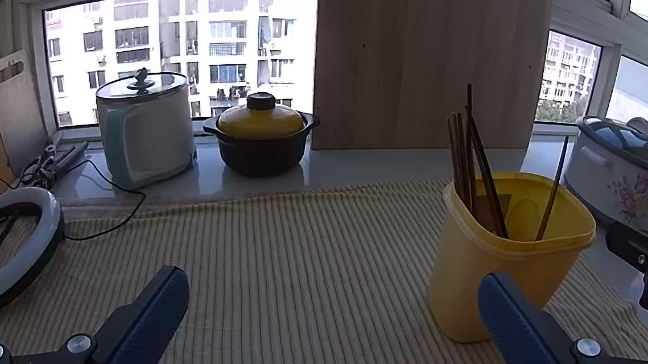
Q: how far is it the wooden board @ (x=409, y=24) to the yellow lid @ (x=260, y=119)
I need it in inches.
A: around 13.1 in
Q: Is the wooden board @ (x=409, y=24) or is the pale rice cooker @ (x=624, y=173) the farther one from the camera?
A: the wooden board
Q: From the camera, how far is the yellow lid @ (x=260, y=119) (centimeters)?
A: around 55.3 cm
